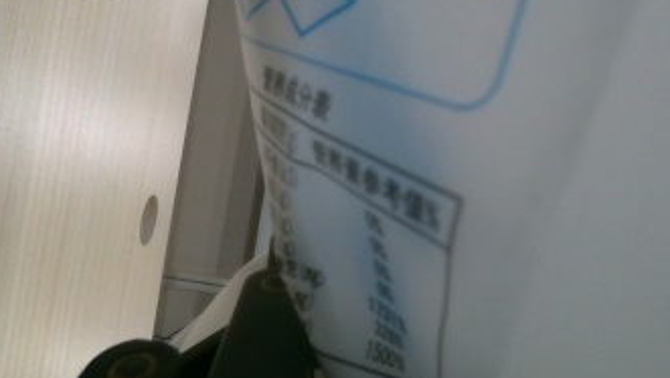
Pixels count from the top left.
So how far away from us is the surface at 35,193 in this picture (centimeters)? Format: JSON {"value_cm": 21.2}
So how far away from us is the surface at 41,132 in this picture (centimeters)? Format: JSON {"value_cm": 20.9}
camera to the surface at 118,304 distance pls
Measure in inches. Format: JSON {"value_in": 14.0}
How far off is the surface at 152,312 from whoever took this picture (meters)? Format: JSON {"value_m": 0.465}
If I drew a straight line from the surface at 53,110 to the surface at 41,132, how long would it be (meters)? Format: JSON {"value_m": 0.015}
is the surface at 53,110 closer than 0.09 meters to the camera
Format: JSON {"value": false}
